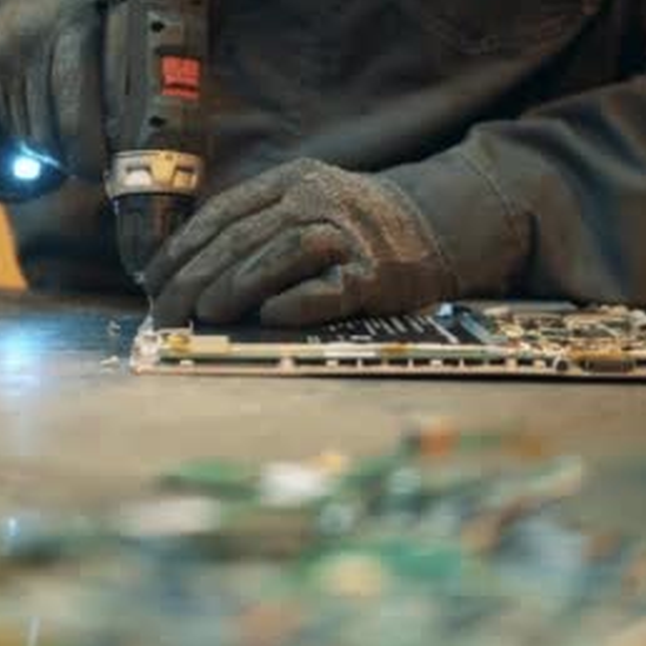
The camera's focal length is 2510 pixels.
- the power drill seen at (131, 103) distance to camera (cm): 148
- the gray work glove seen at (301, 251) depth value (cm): 139
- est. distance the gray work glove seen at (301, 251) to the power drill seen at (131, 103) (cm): 16
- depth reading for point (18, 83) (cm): 157
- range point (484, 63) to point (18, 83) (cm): 32
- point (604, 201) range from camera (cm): 156
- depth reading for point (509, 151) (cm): 157
